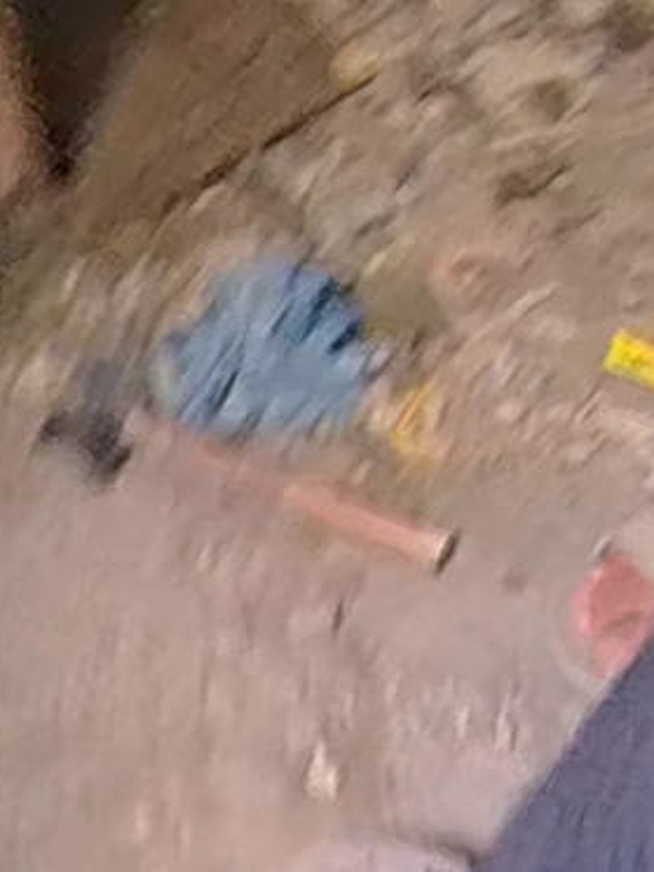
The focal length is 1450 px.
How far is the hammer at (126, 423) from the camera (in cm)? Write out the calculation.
Opposite edges: (69, 387), (440, 572)
Real size parallel to the image plane ≈ 27.8 cm
Size in the image = √((440 - 69)² + (572 - 387)²) = 415 px
Distance from the camera = focal length · real size / size in the image = 1450 · 27.8 / 415 = 97.1 cm
